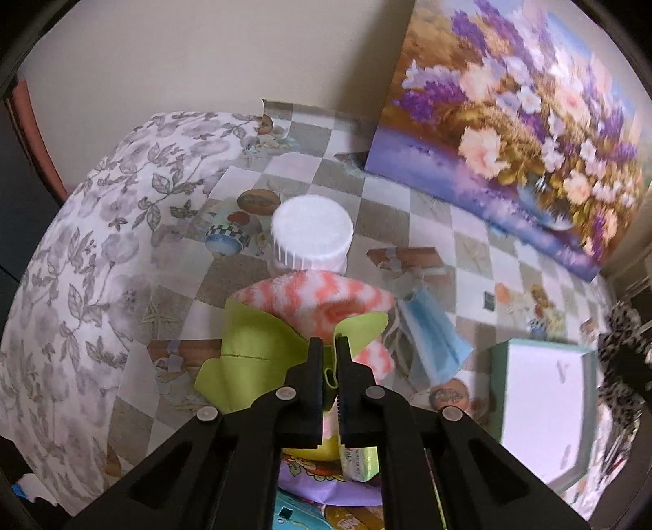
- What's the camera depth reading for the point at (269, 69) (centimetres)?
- Approximately 30.3 centimeters
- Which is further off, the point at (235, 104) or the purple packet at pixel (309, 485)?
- The point at (235, 104)
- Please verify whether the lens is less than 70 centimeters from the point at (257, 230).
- Yes
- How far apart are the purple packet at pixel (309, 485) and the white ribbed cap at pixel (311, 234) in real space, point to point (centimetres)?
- Approximately 15.8 centimeters
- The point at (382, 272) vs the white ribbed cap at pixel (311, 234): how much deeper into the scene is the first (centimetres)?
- Approximately 11.7 centimeters
